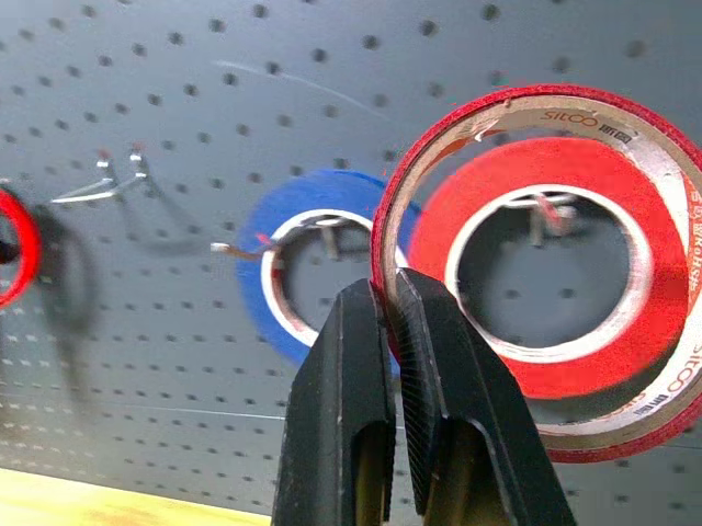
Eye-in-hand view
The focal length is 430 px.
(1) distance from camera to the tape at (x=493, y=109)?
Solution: 9.1 cm.
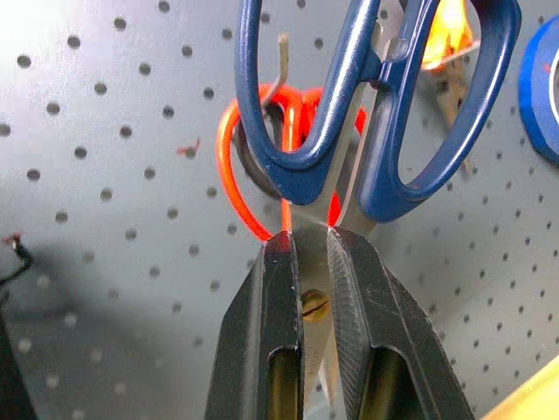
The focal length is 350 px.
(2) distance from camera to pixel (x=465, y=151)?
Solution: 11.2 cm.
